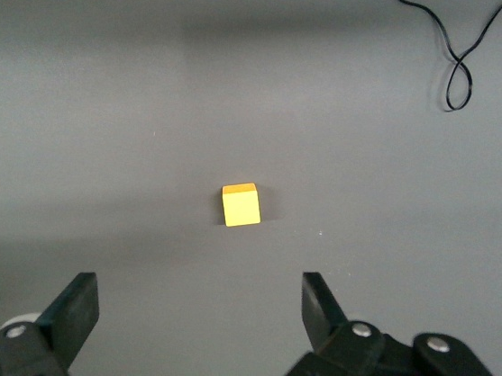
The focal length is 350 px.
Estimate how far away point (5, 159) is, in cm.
54.9
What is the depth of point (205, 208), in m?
0.558
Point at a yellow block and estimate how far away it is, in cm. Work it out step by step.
Location: (238, 196)
Endpoints: (223, 206), (258, 202)
Span in the image = sqrt((258 - 223)**2 + (206 - 202)**2) = 35 px
Actual span ~ 5.1 cm
Distance = focal length * actual span / span in the image = 350 * 5.1 / 35 = 51.0 cm
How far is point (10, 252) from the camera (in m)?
0.575
